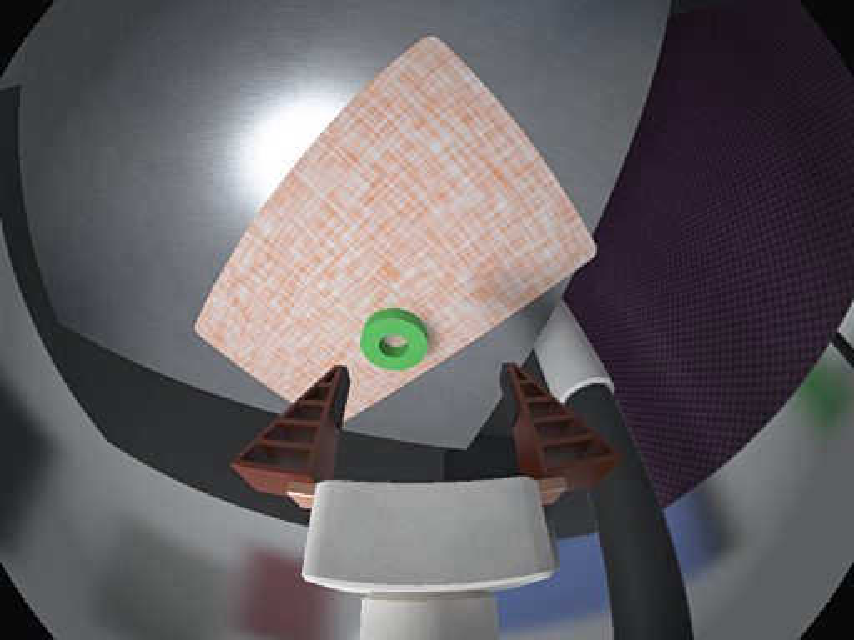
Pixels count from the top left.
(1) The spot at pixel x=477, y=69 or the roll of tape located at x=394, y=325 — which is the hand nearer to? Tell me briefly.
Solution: The roll of tape located at x=394, y=325, it's closer.
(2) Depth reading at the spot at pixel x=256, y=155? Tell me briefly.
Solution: It's roughly 0.221 m from the lens.
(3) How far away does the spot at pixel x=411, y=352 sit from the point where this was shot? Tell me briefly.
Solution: The depth is 0.324 m.
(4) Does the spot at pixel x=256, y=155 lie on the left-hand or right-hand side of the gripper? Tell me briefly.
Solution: From what I can see, left.
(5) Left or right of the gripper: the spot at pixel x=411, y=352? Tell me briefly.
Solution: I'm going with left.
